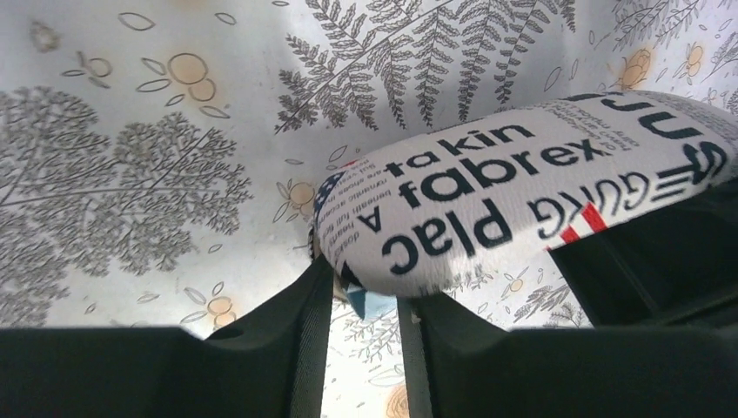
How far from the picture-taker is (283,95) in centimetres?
13.5

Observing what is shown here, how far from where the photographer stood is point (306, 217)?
0.159 meters

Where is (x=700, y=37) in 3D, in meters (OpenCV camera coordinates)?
(0.177, -0.094, 0.200)

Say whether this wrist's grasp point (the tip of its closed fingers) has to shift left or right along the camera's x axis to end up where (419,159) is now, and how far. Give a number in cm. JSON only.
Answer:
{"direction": "right", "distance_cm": 1.8}

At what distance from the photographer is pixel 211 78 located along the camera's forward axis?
12.4 cm

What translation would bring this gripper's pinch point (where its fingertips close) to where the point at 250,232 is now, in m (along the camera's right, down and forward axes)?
(-0.047, -0.011, 0.003)

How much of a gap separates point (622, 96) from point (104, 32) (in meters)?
0.176

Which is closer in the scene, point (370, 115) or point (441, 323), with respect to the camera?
point (441, 323)

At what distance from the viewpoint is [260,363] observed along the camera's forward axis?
0.048m

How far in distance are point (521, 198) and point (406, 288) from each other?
0.135 feet

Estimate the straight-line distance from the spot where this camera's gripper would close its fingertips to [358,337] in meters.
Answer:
0.068

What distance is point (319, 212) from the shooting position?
0.414ft

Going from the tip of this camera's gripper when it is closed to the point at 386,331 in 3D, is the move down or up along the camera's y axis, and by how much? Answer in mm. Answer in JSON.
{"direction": "down", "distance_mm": 46}

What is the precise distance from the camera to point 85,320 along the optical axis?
0.142 metres

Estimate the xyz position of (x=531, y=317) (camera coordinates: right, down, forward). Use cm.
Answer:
(10.7, 7.0, 24.9)

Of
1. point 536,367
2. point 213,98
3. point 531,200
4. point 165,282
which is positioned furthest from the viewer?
point 165,282

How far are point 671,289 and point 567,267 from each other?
0.036 meters

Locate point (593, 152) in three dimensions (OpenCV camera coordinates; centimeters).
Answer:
(6.7, -1.8, 11.3)

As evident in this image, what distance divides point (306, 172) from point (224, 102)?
40mm

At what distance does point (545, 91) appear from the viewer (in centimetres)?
17.7

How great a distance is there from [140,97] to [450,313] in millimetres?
115

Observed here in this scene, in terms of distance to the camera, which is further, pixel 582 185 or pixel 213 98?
pixel 213 98

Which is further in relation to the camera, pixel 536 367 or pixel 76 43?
pixel 76 43

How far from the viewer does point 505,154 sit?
11.7cm

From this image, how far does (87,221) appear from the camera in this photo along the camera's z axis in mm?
128

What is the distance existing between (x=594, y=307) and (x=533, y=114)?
0.268 ft

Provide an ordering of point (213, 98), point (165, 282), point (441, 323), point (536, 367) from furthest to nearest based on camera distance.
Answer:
point (165, 282) > point (213, 98) > point (441, 323) > point (536, 367)
